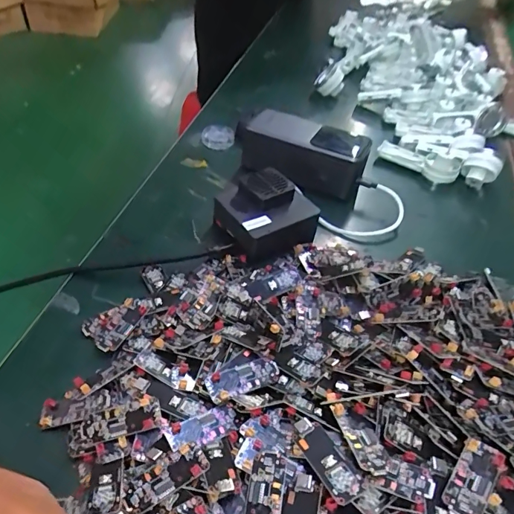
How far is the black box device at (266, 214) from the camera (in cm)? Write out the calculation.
Endpoints: (238, 171), (310, 242)
Actual size ≈ 9.4 cm
Size in the image = √((310 - 238)² + (242 - 171)²) = 101 px
Focal length ≈ 430 px
Depth = focal length × actual size / size in the image = 430 × 9.4 / 101 = 40.0 cm
